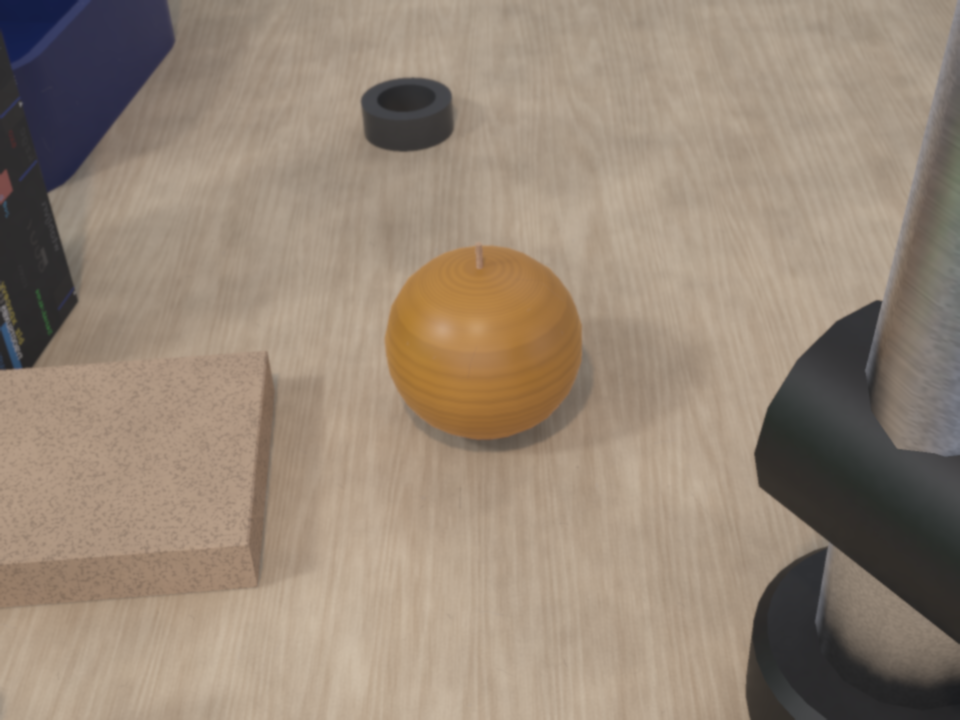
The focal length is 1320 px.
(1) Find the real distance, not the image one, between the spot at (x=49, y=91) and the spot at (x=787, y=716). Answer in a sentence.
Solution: The real-world distance between the spot at (x=49, y=91) and the spot at (x=787, y=716) is approximately 48.5 centimetres.
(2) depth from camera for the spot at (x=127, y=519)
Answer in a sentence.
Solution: Measured from the camera, the spot at (x=127, y=519) is 46.3 centimetres away.
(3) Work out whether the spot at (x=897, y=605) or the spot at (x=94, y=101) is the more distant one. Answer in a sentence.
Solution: Comparing the spot at (x=94, y=101) and the spot at (x=897, y=605), the more distant object is the spot at (x=94, y=101).
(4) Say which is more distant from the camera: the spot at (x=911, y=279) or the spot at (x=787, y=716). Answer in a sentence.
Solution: Of the pair the spot at (x=911, y=279) and the spot at (x=787, y=716), the one farther out is the spot at (x=787, y=716).
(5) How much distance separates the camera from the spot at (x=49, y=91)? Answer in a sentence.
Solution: The spot at (x=49, y=91) has a depth from the camera of 67.0 centimetres.
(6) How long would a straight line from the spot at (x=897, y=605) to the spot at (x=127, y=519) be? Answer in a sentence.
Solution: The distance from the spot at (x=897, y=605) to the spot at (x=127, y=519) is 26.0 centimetres.
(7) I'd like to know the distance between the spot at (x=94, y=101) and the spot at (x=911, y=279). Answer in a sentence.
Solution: The spot at (x=94, y=101) and the spot at (x=911, y=279) are 53.0 centimetres apart.
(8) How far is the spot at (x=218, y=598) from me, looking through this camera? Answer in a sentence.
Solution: The image puts the spot at (x=218, y=598) at a depth of 46.3 centimetres.
